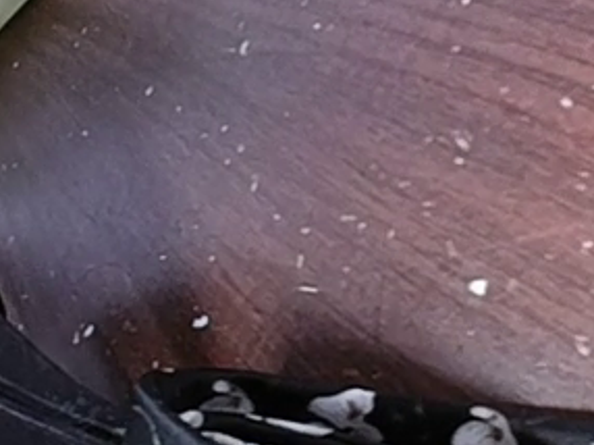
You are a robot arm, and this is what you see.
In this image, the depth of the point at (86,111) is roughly 9.0 in.
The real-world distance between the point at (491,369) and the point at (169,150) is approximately 4.3 in.
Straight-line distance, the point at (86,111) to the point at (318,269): 4.8 in.
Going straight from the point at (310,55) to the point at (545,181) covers 2.7 in.
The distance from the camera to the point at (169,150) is 7.4 in.
